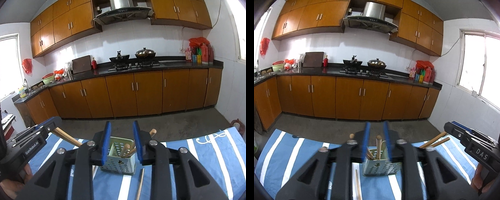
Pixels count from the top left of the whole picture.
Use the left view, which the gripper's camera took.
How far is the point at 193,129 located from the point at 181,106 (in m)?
0.426

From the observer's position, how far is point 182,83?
1232 millimetres

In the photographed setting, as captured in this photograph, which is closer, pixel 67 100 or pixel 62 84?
pixel 62 84

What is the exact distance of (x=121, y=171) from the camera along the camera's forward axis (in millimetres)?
279

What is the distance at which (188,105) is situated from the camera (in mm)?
1377

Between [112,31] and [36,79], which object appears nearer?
[112,31]

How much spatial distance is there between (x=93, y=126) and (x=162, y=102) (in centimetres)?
112.0

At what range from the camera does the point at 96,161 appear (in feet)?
0.222

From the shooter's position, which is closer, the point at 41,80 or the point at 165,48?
the point at 165,48

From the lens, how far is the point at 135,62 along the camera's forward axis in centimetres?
148.8

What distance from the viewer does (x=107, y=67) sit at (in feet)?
5.417

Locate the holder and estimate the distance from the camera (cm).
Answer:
(118, 164), 24.7 cm

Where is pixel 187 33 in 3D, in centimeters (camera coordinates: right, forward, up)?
(123.7, 130.5, 126.7)

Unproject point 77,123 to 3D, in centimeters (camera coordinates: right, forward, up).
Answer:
(-81.1, 165.3, -41.3)

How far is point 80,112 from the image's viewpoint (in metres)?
1.629

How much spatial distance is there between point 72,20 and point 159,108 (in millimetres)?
2001

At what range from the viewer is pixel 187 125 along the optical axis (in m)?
1.204

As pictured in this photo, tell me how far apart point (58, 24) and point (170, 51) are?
2100mm
